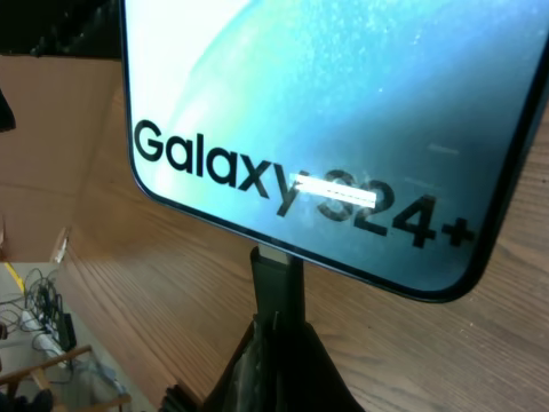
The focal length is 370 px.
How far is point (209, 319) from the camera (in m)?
0.514
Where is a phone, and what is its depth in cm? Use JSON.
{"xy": [334, 116], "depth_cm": 6.3}
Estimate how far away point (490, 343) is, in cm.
33.0
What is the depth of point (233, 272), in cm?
50.0
